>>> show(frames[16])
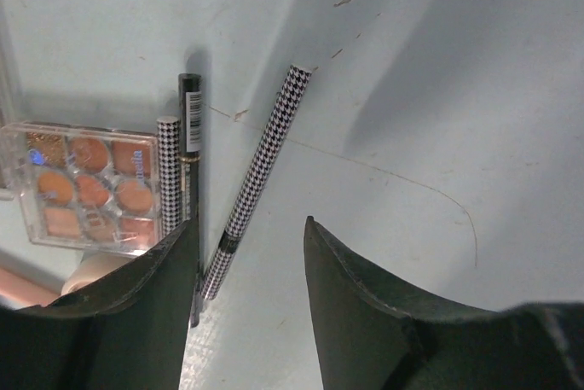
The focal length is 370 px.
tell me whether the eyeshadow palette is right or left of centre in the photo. Left
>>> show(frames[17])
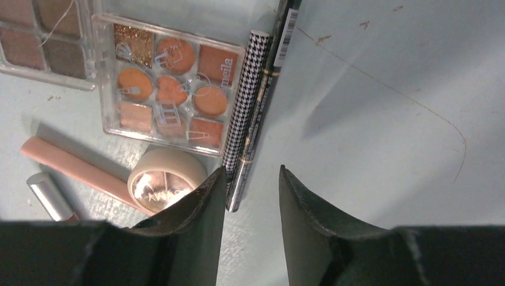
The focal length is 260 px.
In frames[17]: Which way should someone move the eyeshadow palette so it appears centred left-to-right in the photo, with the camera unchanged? Right
